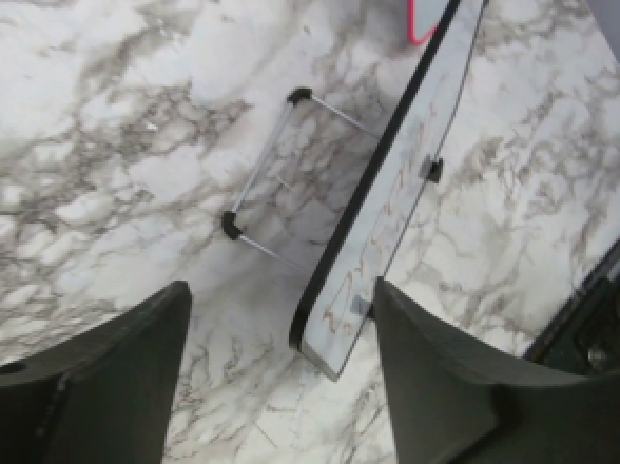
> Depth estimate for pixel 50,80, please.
31.4 centimetres
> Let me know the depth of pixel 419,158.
31.5 centimetres
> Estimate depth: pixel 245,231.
35.7 centimetres
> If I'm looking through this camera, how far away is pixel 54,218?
30.1 centimetres
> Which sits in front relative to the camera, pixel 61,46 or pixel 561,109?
pixel 61,46
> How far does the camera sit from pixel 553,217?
51.7 centimetres
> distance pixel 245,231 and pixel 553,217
38.9 centimetres
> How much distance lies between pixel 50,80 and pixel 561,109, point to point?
58.3 centimetres
